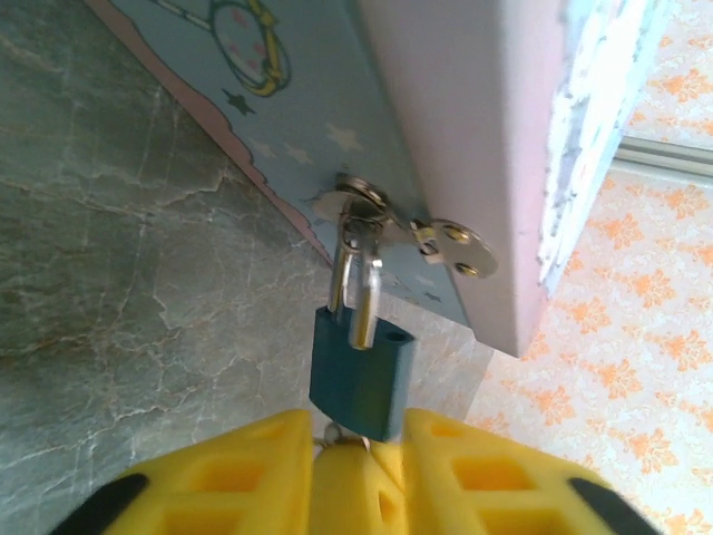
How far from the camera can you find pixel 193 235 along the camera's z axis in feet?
0.358

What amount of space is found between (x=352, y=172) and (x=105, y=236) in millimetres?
55

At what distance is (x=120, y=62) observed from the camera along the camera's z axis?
8.1 centimetres

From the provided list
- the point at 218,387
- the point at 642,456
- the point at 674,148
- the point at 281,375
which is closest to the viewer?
the point at 218,387

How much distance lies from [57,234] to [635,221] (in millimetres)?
770

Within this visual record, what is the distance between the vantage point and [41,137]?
2.95 inches

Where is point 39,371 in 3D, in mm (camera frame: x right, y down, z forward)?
(-63, 21, 88)

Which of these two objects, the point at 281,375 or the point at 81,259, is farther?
the point at 281,375

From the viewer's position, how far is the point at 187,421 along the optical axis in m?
0.131

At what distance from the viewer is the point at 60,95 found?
0.075 metres

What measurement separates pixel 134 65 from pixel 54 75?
1.5 centimetres

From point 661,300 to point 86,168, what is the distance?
73.6 centimetres

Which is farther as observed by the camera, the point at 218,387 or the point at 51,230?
the point at 218,387

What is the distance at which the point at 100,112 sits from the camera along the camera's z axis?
0.082m

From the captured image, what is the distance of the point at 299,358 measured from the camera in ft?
0.566

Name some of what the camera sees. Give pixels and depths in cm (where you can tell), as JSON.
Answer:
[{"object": "grey marbled tabletop", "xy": [134, 245], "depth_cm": 9.7}, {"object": "hasp", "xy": [446, 240]}]

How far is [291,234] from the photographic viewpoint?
142 mm

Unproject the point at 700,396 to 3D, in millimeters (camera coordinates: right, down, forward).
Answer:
(460, 168, 571)
